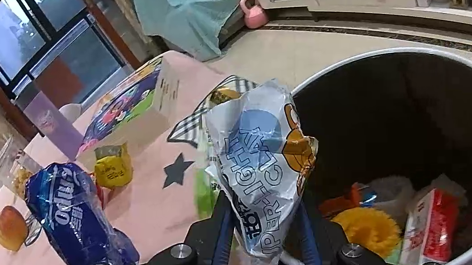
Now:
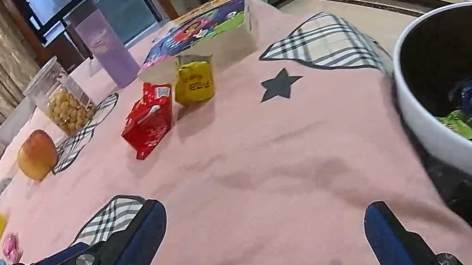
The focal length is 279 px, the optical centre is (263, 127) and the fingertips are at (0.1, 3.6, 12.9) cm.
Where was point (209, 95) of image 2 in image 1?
[127, 181]
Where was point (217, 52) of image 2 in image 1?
[131, 137]
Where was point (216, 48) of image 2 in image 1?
[130, 134]
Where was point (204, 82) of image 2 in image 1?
[118, 172]
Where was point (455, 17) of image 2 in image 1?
[349, 74]
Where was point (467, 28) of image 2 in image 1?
[363, 81]
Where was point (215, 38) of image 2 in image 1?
[129, 122]
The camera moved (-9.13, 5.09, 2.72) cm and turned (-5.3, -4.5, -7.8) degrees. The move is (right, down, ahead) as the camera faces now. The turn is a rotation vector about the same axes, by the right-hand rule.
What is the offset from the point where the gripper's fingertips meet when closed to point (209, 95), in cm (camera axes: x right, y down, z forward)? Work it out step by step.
In image 1: (127, 181)
Lens distortion: too large to triangulate
Depth ≈ 31.0 cm
Right of the camera = (x - centre x) * depth / focal length = (209 - 263) * 31.0 / 279 = -6.0 cm
Down from the camera = (y - centre y) * depth / focal length = (95 - 127) * 31.0 / 279 = -3.6 cm
From the fingertips = (right, down, depth) - fingertips = (-6.0, -3.6, 31.0) - (0.1, 3.6, 12.9) = (-6.1, -7.2, 18.1) cm
Is that point where the fingertips would close? no
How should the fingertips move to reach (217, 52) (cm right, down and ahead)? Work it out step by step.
In image 1: (131, 137)
Lens distortion: too large to triangulate
Depth ≈ 35.1 cm
Right of the camera ≈ -5.9 cm
Down from the camera ≈ -9.9 cm
From the fingertips = (right, down, depth) - fingertips = (-5.9, -9.9, 35.1) - (0.1, 3.6, 12.9) = (-6.0, -13.5, 22.2) cm
Is that point where the fingertips would close? no
